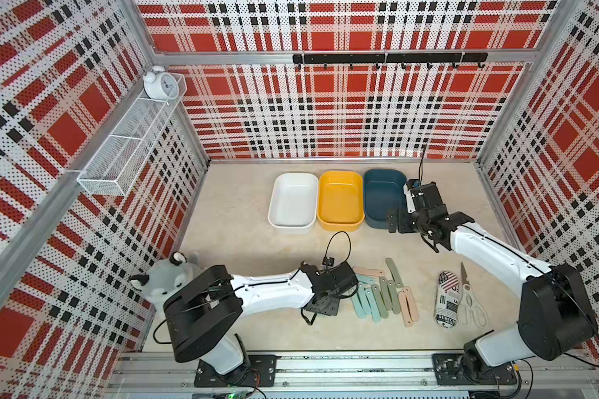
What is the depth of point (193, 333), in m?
0.440
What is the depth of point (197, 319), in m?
0.441
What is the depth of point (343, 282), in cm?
68.4
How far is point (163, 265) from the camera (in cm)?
71.4
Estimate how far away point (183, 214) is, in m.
1.122
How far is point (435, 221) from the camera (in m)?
0.653
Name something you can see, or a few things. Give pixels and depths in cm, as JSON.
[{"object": "sage green knife top", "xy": [389, 261], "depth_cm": 95.3}, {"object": "sage knife", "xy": [384, 290], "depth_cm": 88.1}, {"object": "yellow storage box", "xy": [340, 206], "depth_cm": 108.5}, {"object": "sage knife", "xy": [381, 308], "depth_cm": 84.3}, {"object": "pink knife", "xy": [409, 311], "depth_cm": 84.0}, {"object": "mint knife", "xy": [376, 317], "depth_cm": 83.5}]
